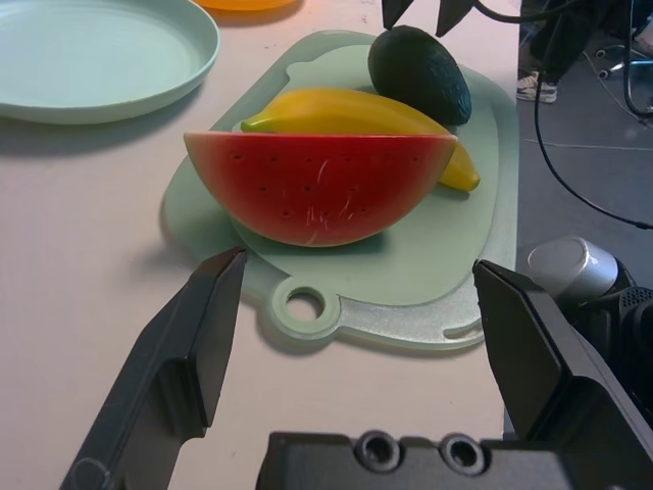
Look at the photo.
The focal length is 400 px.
- With scissors working down from the picture's top, which of the avocado or the watermelon do they reach first?
- The avocado.
- Would a person facing the camera see the banana to the left of the avocado?
- No.
- If a gradient fades the image to black at its bottom edge, which of the banana or the watermelon would be dimmed more?
- The watermelon.
- Suppose a detector swapped the horizontal pixel positions of the avocado and the banana, with x growing rightward. Would the x-value it gives the avocado be too small or too large?
- Too small.
- With fake shallow focus locked on the nearest part of the scene, which of the avocado or the watermelon would look softer?
- The avocado.
